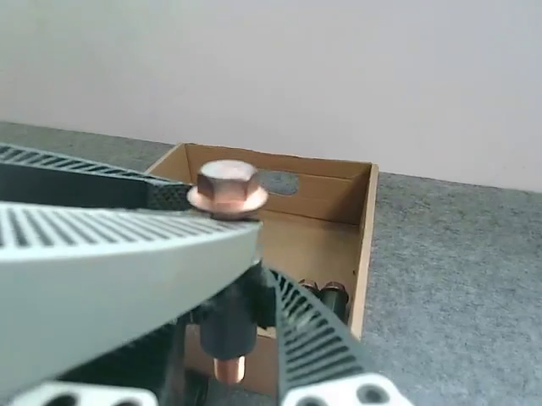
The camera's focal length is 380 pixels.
**Question:** Work out how far the black sleeve at <229, 317> is from the camera's viewpoint. Round it. Answer in a sentence.
**Answer:** From the lens, the black sleeve at <229, 317> is about 11 centimetres away.

**Question:** Estimate how far from the lens pixel <479, 235> is. Round it. Answer in a sentence.
**Answer:** The camera is separated from pixel <479, 235> by 37 centimetres.

**Question:** Check whether the distance from the camera to pixel <343, 147> exceeds 20 centimetres.
**Answer:** yes

**Question:** How far back is pixel <52, 65> relative to pixel <406, 319>, as seen by the camera? Round it. Answer in a sentence.
**Answer:** Relative to pixel <406, 319>, pixel <52, 65> is further back by 25 centimetres.

**Question:** Is pixel <406, 341> nearer the camera than pixel <450, 52>, or is it the reverse? Answer in a sentence.
**Answer:** Between pixel <406, 341> and pixel <450, 52>, the one that comes first in depth is pixel <406, 341>.

